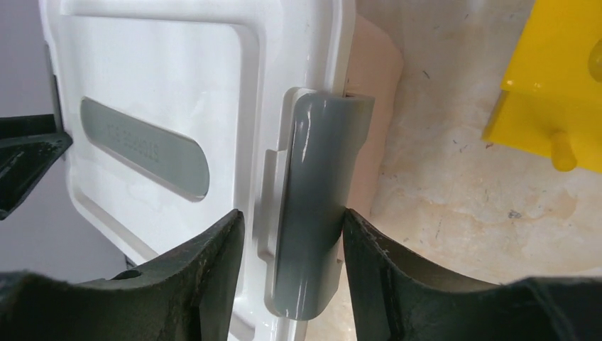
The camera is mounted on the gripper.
The lid located at [182, 72] is positioned to the gripper's left.
For the fingertips to be even with the grey latch located at [331, 117], the arm must advance 0.8 centimeters.
The approach-axis offset between the TCP and the lid located at [182, 72] is 6.0 centimeters.
The lateral shift required before the jaws line up with the grey latch located at [331, 117] is 1.5 centimeters right.
